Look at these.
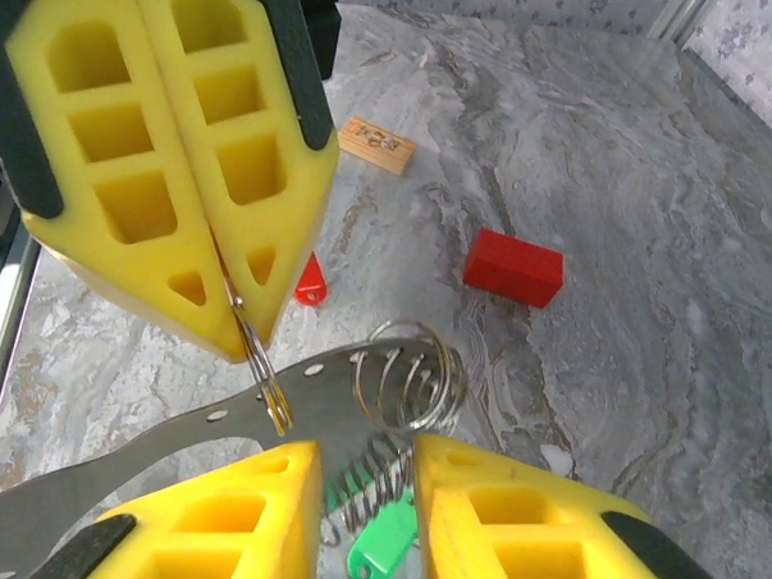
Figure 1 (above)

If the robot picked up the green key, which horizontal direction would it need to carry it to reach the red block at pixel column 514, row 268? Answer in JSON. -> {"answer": "right"}
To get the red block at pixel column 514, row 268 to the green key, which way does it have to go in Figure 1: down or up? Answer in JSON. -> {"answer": "down"}
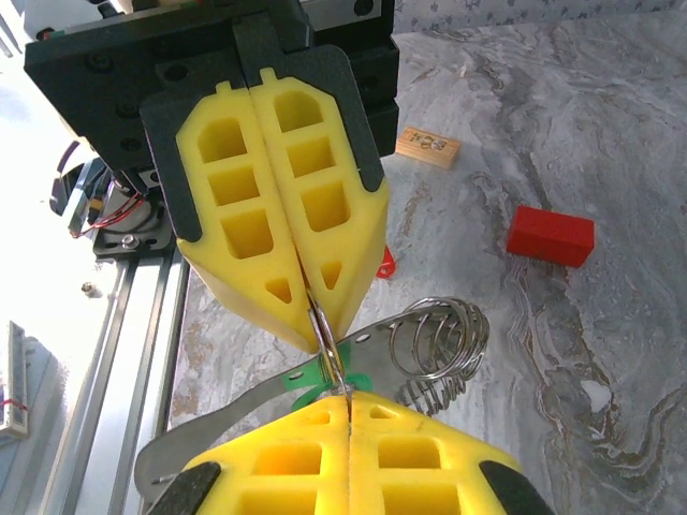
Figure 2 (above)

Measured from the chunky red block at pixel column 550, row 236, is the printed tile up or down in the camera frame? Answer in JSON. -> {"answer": "up"}
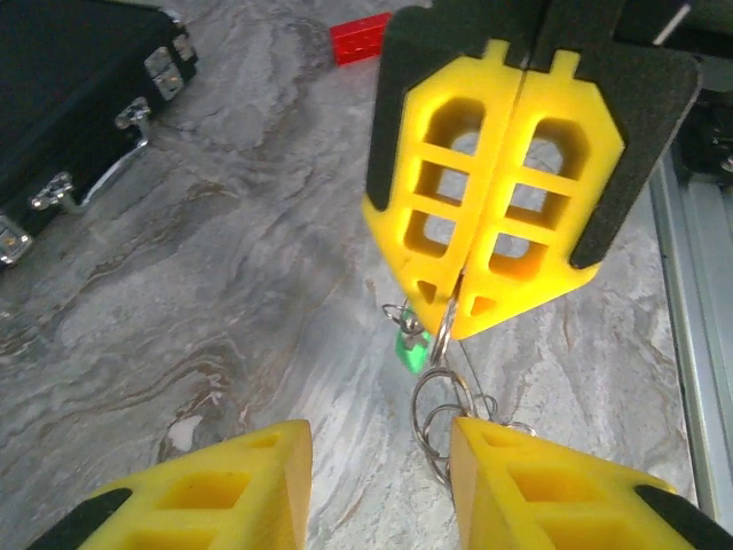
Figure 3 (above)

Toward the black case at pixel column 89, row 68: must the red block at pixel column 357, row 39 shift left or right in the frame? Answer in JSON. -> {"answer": "left"}
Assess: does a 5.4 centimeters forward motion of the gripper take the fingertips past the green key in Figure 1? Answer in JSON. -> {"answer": false}
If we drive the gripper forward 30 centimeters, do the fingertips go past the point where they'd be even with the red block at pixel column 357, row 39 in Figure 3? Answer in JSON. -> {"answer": false}
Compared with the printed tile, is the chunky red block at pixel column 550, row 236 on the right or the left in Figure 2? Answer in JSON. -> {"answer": "right"}
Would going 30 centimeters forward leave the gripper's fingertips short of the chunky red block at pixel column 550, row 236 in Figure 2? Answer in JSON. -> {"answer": false}
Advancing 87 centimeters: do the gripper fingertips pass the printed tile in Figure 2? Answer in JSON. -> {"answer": true}
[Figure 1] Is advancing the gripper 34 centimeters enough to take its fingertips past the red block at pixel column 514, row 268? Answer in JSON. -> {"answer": true}
